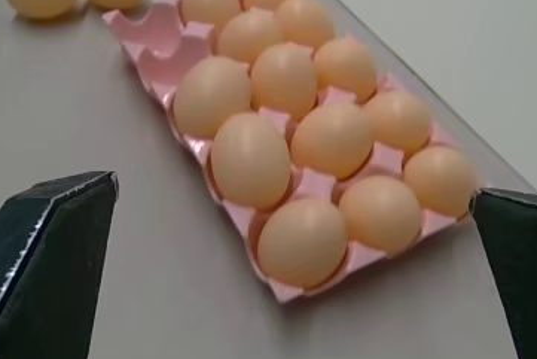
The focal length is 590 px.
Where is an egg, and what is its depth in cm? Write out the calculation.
Location: (302, 242)
Edge pixels: (289, 283), (317, 199)
Apparent span = √((317 - 289)² + (283 - 199)²) = 89 px
Physical span ≈ 4.0 cm
Depth = focal length × physical span / apparent span = 590 × 4.0 / 89 = 26.5 cm
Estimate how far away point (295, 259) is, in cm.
26.5
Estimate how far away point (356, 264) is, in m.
0.268
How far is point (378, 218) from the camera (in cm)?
27.8
